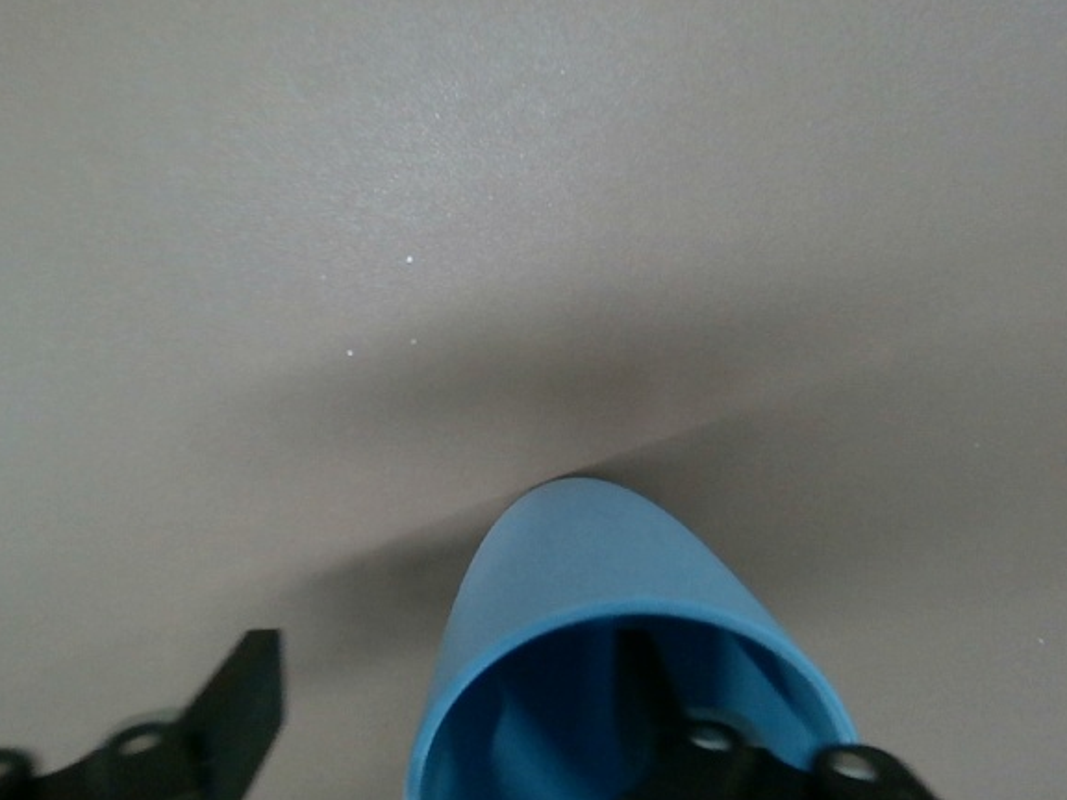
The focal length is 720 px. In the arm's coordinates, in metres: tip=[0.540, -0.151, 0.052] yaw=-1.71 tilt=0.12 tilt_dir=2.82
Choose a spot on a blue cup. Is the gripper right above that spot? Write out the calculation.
Blue cup: pixel (530, 737)
Spot straight below the gripper: (447, 657)
Gap right in the picture ~ 0.020 m
Gap up in the picture ~ -0.039 m
Picture right, in the arm's axes = (cos(yaw), sin(yaw)) = (cos(-1.71), sin(-1.71)) = (-0.139, -0.990)
Picture up, in the arm's axes = (-sin(yaw), cos(yaw)) = (0.990, -0.139)
Move = gap right * picture right + gap up * picture up = 0.020 * (-0.139, -0.990) + (-0.039) * (0.990, -0.139) = (-0.041, -0.014) m
Target = tip + move = (0.540, -0.151) + (-0.041, -0.014) = (0.499, -0.165) m
Distance to move = sqrt((-0.041)**2 + (-0.014)**2) = 0.043 m
Lined up (within 0.02 m)? 0.043 >= 0.02, so no
